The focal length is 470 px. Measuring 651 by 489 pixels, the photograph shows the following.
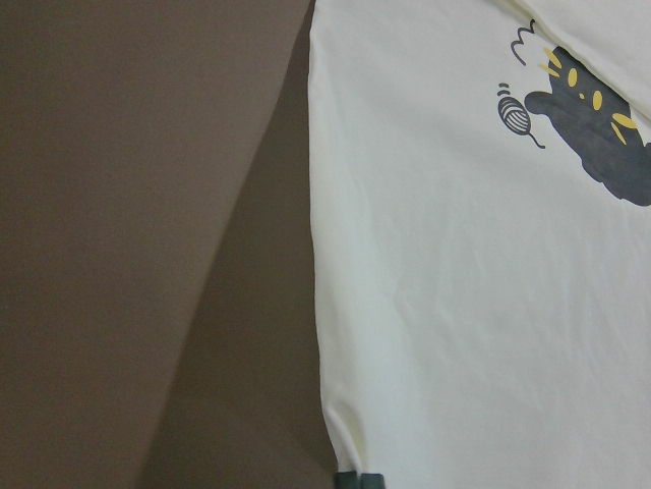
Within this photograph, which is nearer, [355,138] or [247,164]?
[247,164]

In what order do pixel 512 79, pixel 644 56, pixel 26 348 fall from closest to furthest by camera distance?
1. pixel 26 348
2. pixel 512 79
3. pixel 644 56

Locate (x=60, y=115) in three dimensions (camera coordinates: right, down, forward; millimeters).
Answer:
(-121, -60, 215)

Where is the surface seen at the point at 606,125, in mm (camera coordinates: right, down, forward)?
(226, -98, 380)

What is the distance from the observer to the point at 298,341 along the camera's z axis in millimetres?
244

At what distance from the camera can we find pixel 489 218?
308 millimetres

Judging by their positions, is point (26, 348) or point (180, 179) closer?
point (26, 348)

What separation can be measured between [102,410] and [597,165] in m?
0.371

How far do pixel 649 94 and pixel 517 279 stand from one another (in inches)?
9.38

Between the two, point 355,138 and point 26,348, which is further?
point 355,138

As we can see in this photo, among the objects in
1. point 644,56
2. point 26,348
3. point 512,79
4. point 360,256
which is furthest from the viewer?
point 644,56

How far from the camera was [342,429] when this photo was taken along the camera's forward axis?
16.9 centimetres

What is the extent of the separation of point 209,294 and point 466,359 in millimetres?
155

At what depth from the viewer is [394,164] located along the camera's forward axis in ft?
0.937

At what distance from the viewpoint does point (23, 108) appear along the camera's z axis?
0.209 metres

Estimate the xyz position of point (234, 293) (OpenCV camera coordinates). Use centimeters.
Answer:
(-4.5, 2.3, 23.4)

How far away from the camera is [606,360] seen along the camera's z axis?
1.082 feet

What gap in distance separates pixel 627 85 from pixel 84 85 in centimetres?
41.0

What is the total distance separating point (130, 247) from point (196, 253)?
0.030 meters

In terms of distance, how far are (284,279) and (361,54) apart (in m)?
0.148

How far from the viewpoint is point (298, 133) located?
10.39 inches

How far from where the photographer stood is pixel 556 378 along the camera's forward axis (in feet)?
1.001

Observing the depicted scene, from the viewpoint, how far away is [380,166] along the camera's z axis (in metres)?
0.282
